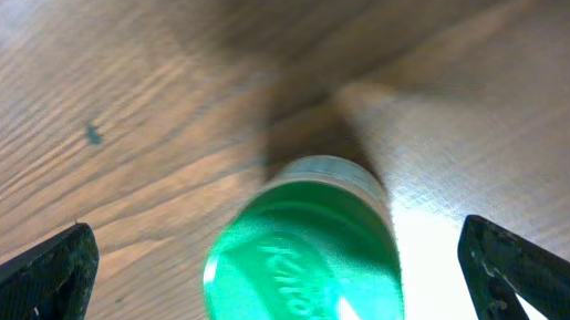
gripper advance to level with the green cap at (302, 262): 0.6 centimeters
